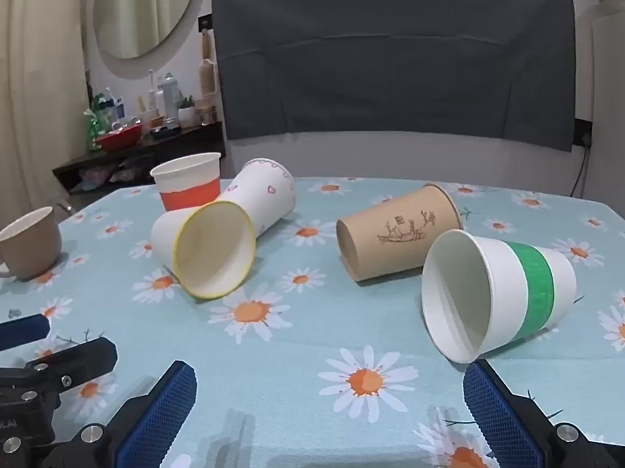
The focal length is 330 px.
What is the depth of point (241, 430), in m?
0.15
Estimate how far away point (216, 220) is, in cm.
24.7
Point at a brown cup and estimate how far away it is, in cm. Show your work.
Location: (391, 236)
Opposite edges: (386, 201), (413, 268)
Size in the image = √((413 - 386)² + (268 - 201)²) = 72 px
True size ≈ 5.6 cm
Depth = focal length · true size / size in the image = 330 · 5.6 / 72 = 25.7 cm
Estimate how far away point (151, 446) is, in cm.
7.2
